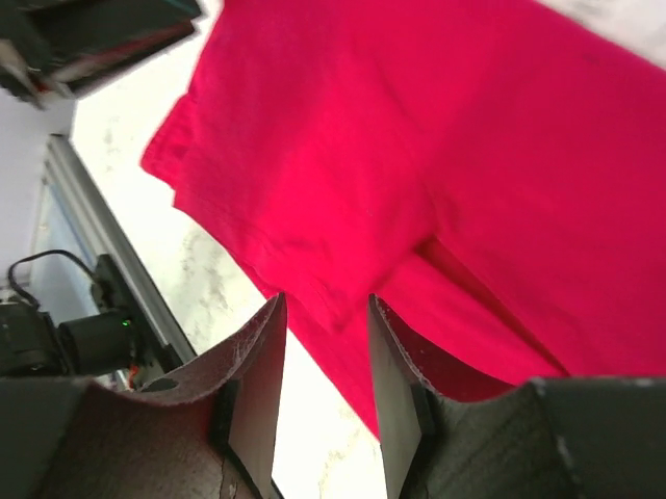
<question>Do you think the surface at [305, 353] or the surface at [82, 343] is closer to the camera? Reply in plain English.</question>
<answer>Of the surface at [305, 353] and the surface at [82, 343], the camera is closer to the surface at [305, 353].</answer>
<question>Camera-to-surface at [149, 152] range? (Unit: cm) Reply in plain English.</question>
<answer>The photo places the surface at [149, 152] at a depth of 35 centimeters.</answer>
<question>how much behind the surface at [616, 359] is the surface at [266, 113]
(Unit: cm) Reply in plain English.</question>
<answer>How much farther the surface at [266, 113] is than the surface at [616, 359] from the camera: 11 centimeters.</answer>
<question>Estimate, in the real 3D scene, the distance from the surface at [352, 284] to the surface at [82, 343]. (Unit: cm) Reply in plain English.</question>
<answer>The distance of the surface at [352, 284] from the surface at [82, 343] is about 29 centimeters.</answer>
